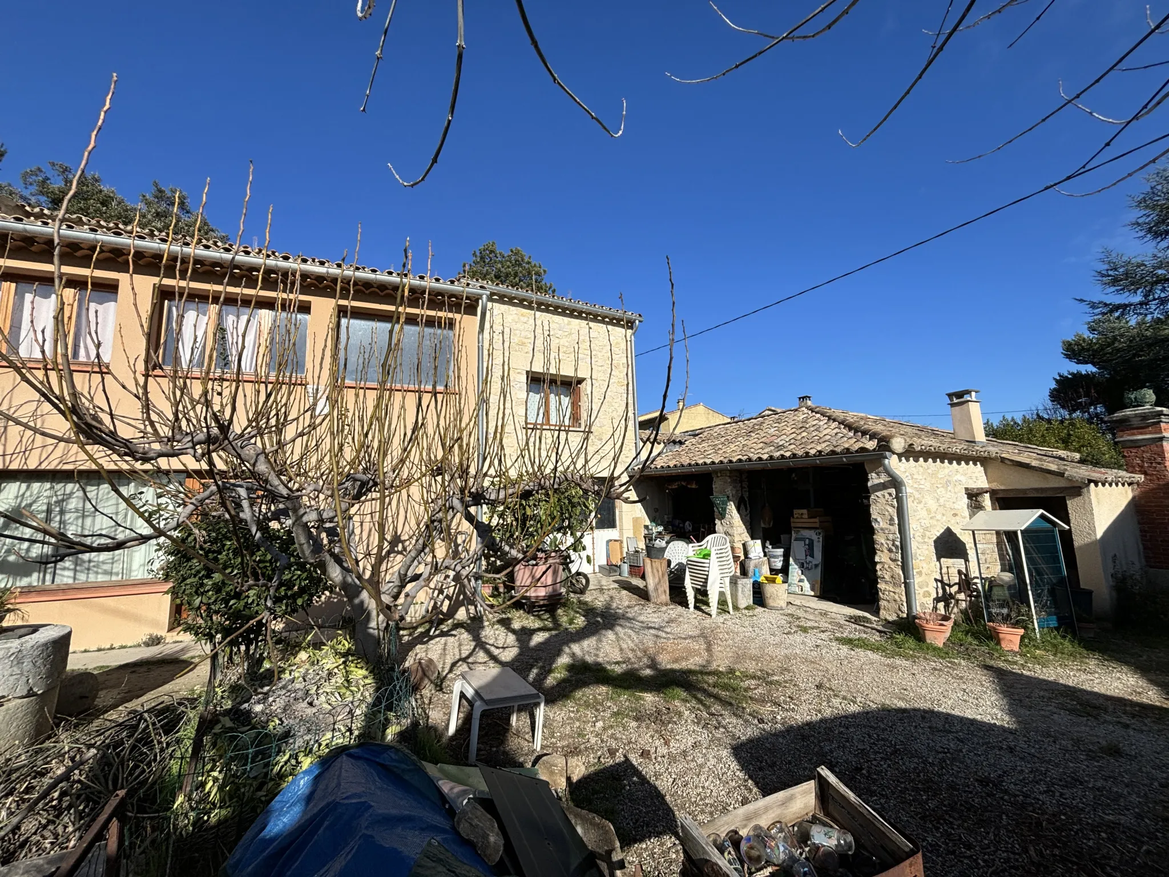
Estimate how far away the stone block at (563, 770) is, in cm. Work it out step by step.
Opposite edges: (535, 766), (584, 766)
Actual size ≈ 36.0 cm
Size in the image = 584 - 535 = 49 px
Focal length ≈ 470 px
Distance = focal length * actual size / size in the image = 470 * 36.0 / 49 = 345.3 cm
